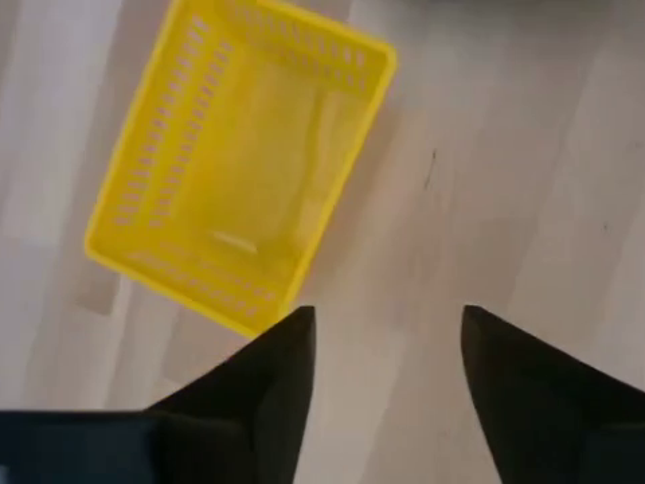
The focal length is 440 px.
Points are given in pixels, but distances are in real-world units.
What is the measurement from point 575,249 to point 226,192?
0.690 feet

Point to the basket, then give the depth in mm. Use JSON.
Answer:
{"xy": [242, 182], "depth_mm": 273}

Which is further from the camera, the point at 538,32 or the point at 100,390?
the point at 100,390

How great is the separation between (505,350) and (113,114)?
28.9 cm

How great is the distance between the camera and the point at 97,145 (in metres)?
0.29

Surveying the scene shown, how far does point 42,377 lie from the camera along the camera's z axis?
0.993ft

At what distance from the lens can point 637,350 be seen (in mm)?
235

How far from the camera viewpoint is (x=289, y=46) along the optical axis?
0.24 m

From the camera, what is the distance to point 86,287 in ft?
0.97

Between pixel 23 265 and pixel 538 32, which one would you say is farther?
pixel 23 265

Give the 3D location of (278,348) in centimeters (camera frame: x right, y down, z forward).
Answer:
(-0.8, 2.0, 8.0)

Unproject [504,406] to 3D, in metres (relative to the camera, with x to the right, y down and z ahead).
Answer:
(0.034, 0.031, 0.080)

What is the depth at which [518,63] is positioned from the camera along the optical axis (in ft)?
0.80

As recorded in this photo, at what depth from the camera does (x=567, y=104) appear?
0.24 m

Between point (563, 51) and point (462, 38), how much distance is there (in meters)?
0.06

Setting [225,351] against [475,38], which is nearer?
[475,38]

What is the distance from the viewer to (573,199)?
0.24 metres

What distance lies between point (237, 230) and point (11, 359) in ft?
0.61
